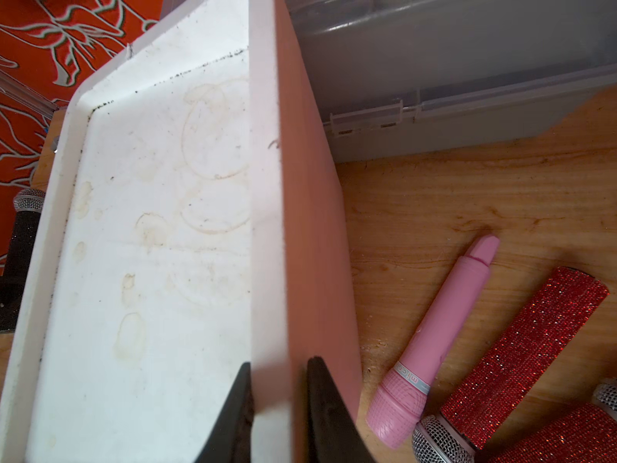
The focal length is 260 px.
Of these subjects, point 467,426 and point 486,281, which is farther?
point 486,281

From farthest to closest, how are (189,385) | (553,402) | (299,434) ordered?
(553,402), (189,385), (299,434)

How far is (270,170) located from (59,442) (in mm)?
178

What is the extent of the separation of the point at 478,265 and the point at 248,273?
273mm

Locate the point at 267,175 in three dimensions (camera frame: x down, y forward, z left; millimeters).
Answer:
(-19, 94, 16)

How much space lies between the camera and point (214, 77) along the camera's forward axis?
0.156 m

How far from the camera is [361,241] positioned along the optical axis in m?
0.361

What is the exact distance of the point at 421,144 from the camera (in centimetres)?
32.7

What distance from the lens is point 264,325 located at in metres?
0.082

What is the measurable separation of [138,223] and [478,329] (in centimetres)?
34.6

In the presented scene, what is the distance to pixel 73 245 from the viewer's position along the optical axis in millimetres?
162

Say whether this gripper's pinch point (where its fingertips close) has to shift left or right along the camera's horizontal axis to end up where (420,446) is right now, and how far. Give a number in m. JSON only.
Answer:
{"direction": "right", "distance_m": 0.114}

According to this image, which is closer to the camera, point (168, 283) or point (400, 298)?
point (168, 283)

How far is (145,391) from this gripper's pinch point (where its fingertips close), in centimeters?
7.9

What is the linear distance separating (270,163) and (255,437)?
3.24 inches

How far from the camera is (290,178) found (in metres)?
0.102

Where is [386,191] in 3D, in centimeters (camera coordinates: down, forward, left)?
(-5.2, 36.7, -10.5)

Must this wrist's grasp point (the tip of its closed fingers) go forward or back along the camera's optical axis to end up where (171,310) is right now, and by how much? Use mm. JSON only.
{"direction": "forward", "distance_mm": 31}

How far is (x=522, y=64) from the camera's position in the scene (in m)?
0.232

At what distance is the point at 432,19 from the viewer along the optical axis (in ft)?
0.619

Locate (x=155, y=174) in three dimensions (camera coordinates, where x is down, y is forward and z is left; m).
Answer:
(-0.033, 0.153, 0.096)

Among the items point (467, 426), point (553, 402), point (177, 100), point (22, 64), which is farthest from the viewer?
point (22, 64)

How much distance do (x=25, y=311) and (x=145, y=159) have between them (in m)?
0.119

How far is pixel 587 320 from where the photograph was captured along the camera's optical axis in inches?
11.42

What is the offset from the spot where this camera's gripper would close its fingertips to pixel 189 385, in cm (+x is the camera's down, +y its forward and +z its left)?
(1.7, 2.0, 4.6)

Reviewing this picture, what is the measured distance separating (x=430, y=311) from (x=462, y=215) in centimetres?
12.0
